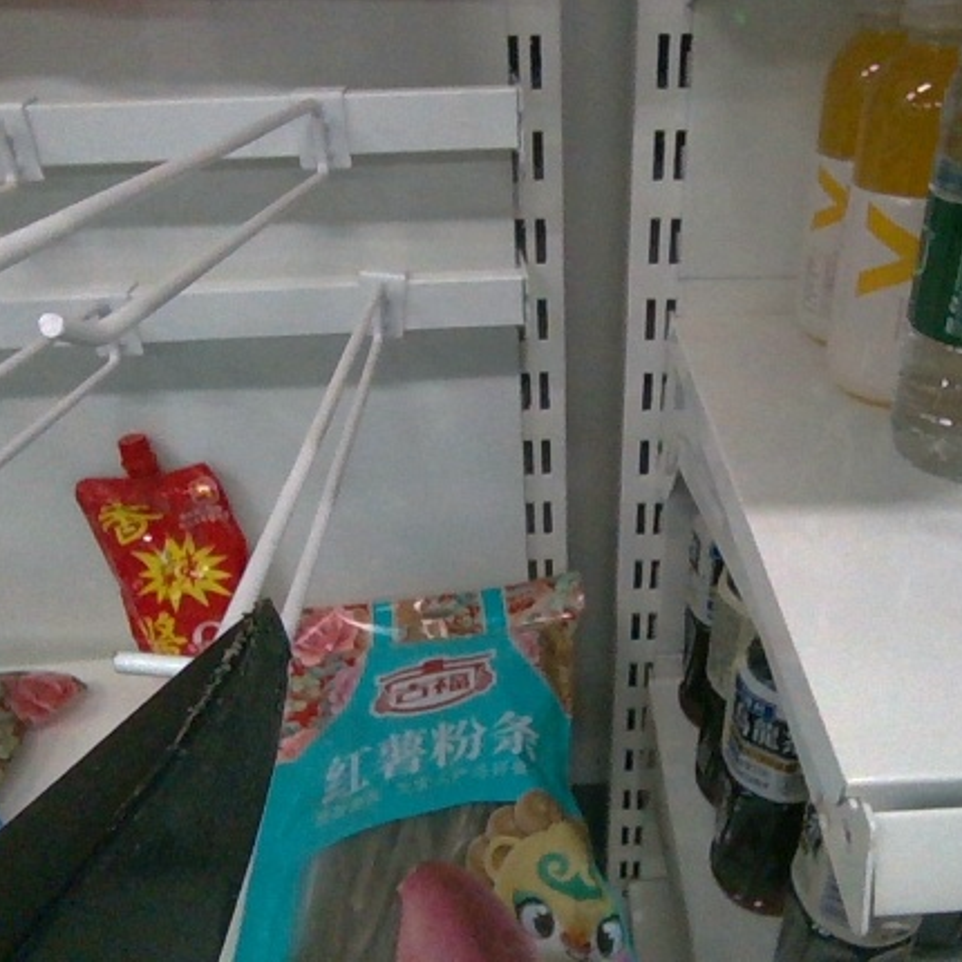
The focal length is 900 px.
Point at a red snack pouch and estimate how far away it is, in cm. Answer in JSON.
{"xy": [164, 526], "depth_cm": 56.1}
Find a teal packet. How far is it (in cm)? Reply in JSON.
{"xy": [423, 828], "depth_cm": 45.4}
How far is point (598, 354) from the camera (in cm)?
56.9
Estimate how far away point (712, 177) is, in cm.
50.1
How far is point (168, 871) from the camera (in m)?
0.07
